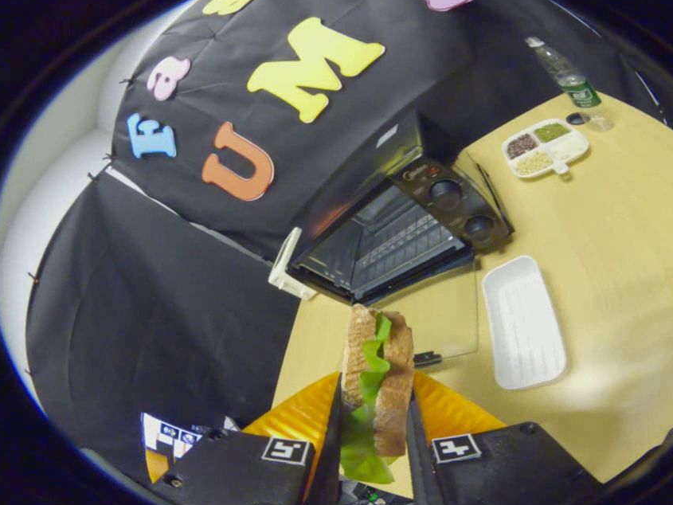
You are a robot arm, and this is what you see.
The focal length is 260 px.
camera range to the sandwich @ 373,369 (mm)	105
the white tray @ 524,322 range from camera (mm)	214
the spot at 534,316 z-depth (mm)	208
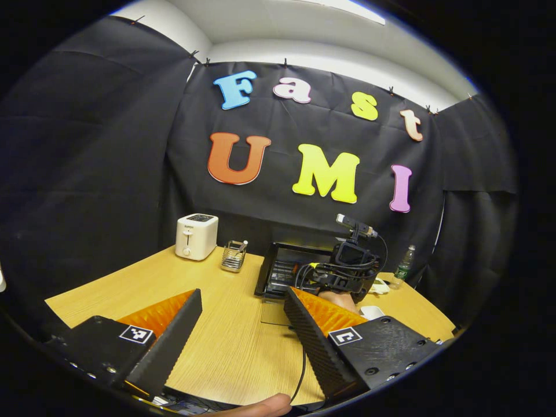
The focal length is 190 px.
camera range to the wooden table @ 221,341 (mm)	247
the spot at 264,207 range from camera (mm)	860
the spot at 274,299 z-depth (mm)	444
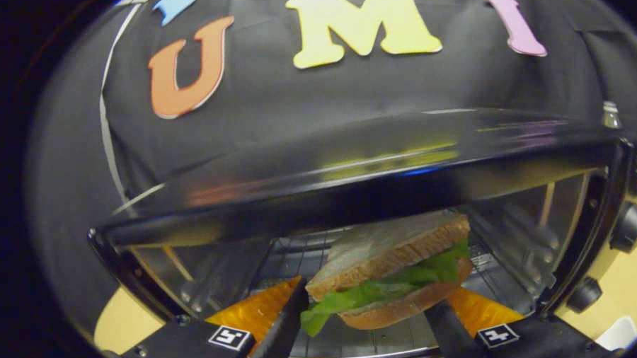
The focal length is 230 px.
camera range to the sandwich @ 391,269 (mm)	86
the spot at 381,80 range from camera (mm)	444
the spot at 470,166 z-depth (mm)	58
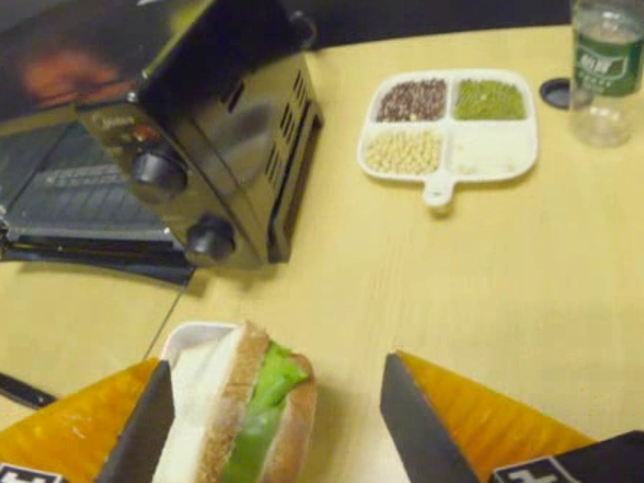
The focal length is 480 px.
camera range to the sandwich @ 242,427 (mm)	183
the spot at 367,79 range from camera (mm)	508
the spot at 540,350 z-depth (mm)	267
